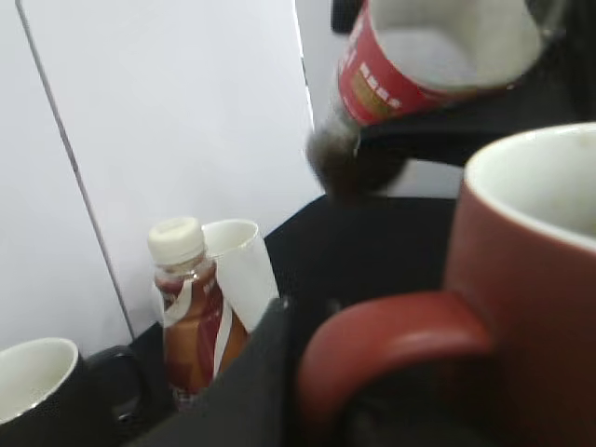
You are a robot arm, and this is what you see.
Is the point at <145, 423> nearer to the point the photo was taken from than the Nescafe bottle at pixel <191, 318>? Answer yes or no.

no

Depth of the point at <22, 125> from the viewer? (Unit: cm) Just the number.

35.7

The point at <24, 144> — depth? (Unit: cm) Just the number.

35.8

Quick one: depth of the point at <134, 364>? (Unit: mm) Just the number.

317

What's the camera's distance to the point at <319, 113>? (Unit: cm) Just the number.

71.8

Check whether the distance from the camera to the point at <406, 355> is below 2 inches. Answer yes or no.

no

